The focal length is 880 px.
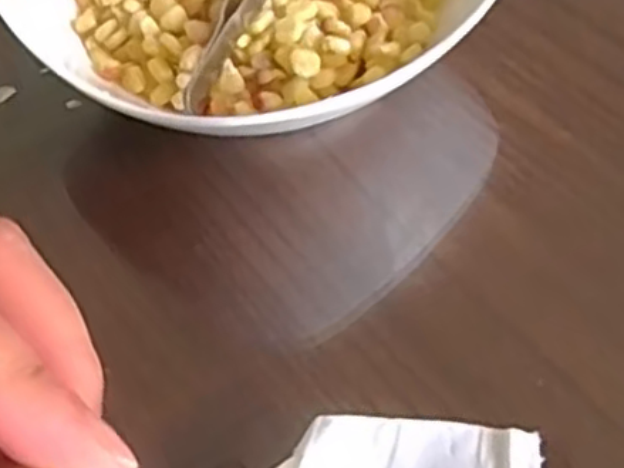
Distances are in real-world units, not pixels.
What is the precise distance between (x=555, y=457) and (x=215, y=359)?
10.5cm

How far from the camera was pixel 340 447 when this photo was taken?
24.9 centimetres

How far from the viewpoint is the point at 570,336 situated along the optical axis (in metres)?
0.28

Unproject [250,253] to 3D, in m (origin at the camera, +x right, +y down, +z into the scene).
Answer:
(-0.022, 0.007, 0.308)

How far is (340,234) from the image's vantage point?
312 millimetres

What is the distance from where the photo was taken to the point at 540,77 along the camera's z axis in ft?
1.14

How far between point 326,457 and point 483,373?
0.193 ft

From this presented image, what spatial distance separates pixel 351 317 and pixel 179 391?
6.0 centimetres

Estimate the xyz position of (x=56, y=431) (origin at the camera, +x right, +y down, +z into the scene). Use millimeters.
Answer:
(-44, 33, 148)

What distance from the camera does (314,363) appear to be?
28.3cm

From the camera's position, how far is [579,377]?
273 mm

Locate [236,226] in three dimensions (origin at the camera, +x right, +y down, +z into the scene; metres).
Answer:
(-0.028, -0.003, 0.315)

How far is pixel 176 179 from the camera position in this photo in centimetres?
33.6

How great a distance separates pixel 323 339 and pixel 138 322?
0.06 metres

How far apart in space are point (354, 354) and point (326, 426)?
1.53 inches

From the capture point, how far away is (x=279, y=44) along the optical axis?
0.30 meters

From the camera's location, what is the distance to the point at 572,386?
27.2 cm
